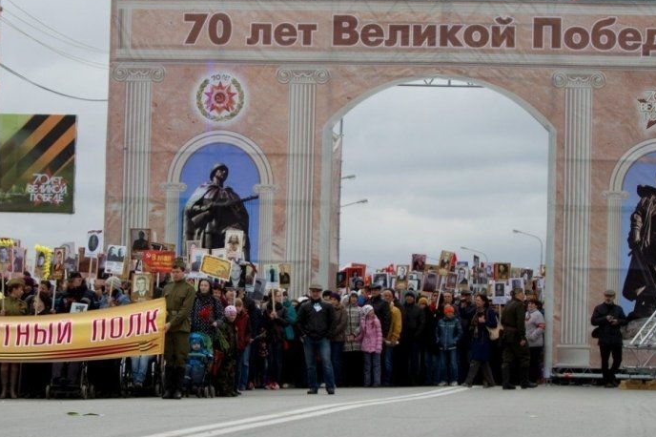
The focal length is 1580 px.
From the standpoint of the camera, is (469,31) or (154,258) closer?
(154,258)

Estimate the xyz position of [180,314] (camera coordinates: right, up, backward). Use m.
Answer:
(-1.94, -1.26, -20.83)

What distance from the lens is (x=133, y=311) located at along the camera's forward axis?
21.2 m

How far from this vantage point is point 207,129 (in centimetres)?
3202

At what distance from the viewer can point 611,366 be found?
96.1 feet

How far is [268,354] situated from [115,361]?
5575 mm

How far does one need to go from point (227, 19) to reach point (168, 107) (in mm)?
2149

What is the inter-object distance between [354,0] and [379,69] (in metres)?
1.47

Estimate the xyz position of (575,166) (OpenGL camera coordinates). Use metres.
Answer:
(4.96, 1.04, -31.72)

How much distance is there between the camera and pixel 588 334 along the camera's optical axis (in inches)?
1224

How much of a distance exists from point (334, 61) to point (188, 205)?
13.6 feet

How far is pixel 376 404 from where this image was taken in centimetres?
1888

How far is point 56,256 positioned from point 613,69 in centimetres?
1198

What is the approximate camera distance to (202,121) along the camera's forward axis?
105ft

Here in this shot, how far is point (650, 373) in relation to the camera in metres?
28.7

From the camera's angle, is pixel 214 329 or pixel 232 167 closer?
pixel 214 329

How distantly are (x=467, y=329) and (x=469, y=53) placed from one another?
20.2 feet

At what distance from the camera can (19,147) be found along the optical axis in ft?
128

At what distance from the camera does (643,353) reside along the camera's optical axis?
1210 inches

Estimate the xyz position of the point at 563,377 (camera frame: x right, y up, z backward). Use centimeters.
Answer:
(450, -304, -3033)

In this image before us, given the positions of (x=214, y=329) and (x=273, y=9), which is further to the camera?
(x=273, y=9)
